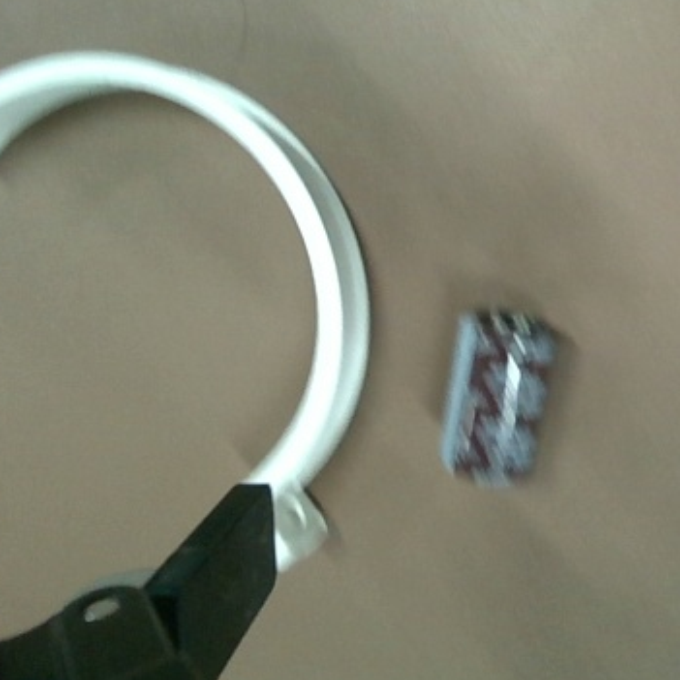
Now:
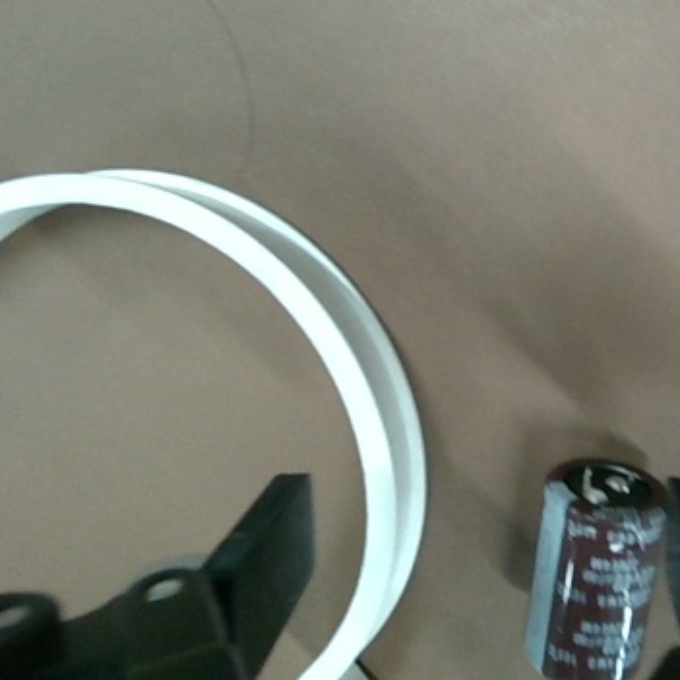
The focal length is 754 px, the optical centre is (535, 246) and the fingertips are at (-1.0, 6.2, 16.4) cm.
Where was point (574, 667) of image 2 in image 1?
[478, 463]
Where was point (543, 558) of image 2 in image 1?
[455, 375]
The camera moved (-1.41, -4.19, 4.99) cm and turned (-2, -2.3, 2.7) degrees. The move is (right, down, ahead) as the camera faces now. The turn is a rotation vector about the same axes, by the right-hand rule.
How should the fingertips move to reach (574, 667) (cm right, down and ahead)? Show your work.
In image 1: (478, 463)
Lens distortion: small
Without the rotation = (478, 463) rotated by (2, 2.3, -2.7) degrees = (518, 436)
Parallax in y = 436 - 667 = -231 px
Pixels from centre = 436 - 246 = 190 px
Depth = (focal length × move down - pixels from centre × move ahead) / parallax = (754 × (-4.19) - 190 × 4.99) / (-231) = (-3159.26 - 948.1) / (-231) = -4107.36 / (-231) = 17.8 cm
Right of the camera = (x - centre x) × depth / focal length = (574 - 535) × 17.8 / 754 = 0.9 cm
Down from the camera = (y - centre y) × depth / focal length = (667 - 246) × 17.8 / 754 = 9.9 cm
From the fingertips = (right, down, depth) - fingertips = (0.9, 9.9, 17.8) - (-1.0, 6.2, 16.4) = (1.9, 3.7, 1.4) cm
Would the fingertips close on that exact spot? no
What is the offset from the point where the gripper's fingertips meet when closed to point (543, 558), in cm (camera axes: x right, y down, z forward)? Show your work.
In image 1: (455, 375)
Lens distortion: small
Without the rotation = (455, 375) rotated by (2, 2.3, -2.7) degrees = (491, 351)
Parallax in y = 351 - 558 = -207 px
Pixels from centre = 351 - 246 = 105 px
Depth = (focal length × move down - pixels from centre × move ahead) / parallax = (754 × (-4.19) - 105 × 4.99) / (-207) = (-3159.26 - 523.95) / (-207) = -3683.21 / (-207) = 17.8 cm
Right of the camera = (x - centre x) × depth / focal length = (543 - 535) × 17.8 / 754 = 0.2 cm
Down from the camera = (y - centre y) × depth / focal length = (558 - 246) × 17.8 / 754 = 7.4 cm
From the fingertips = (right, down, depth) - fingertips = (0.2, 7.4, 17.8) - (-1.0, 6.2, 16.4) = (1.2, 1.2, 1.4) cm
Would the fingertips close on that exact spot? maybe
